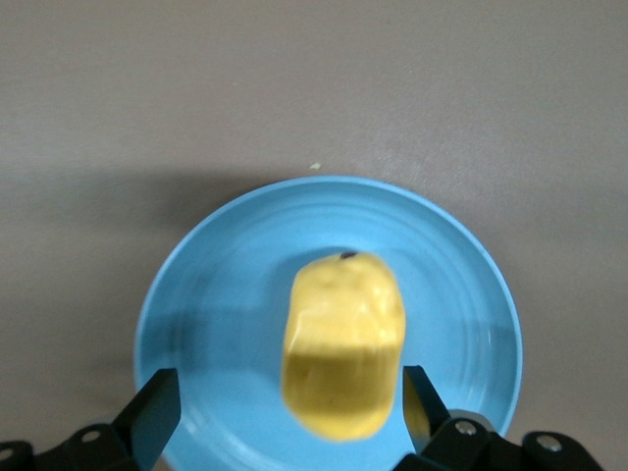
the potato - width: 0.05 meters
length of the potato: 0.09 meters
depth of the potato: 0.17 meters
